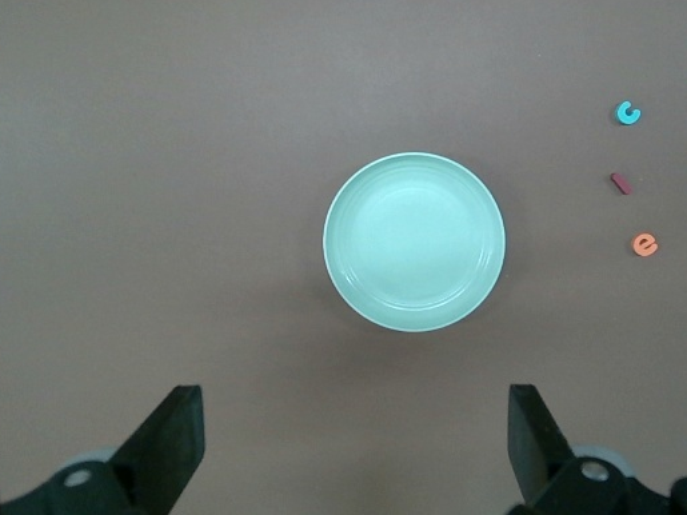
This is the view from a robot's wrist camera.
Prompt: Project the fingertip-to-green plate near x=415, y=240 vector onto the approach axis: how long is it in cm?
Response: 41.7

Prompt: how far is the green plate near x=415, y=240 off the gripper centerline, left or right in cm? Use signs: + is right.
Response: +3.8

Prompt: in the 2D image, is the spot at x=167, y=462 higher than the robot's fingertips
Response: no

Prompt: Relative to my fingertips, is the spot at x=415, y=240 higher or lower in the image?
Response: higher

